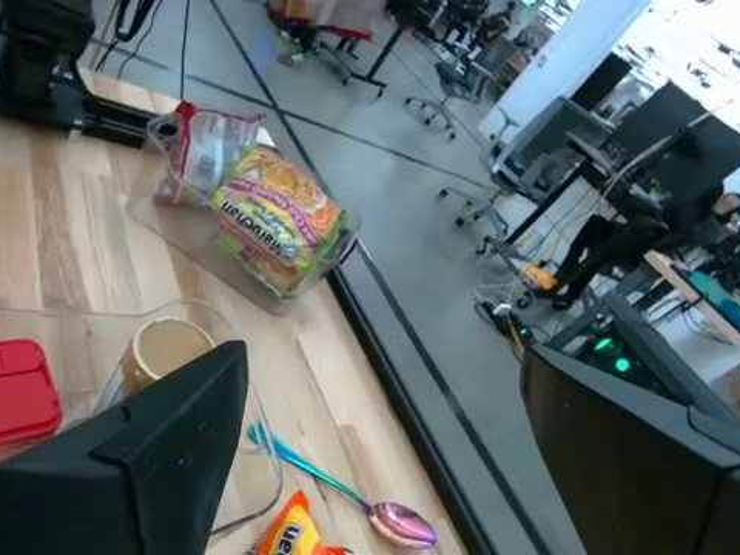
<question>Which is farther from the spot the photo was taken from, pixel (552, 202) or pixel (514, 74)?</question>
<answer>pixel (514, 74)</answer>
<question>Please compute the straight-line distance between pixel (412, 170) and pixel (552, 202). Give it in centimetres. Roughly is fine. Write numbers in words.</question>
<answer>one hundred nineteen centimetres</answer>
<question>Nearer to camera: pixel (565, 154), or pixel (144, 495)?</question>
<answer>pixel (144, 495)</answer>
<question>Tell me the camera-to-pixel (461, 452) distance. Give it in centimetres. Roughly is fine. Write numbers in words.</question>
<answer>two hundred five centimetres</answer>
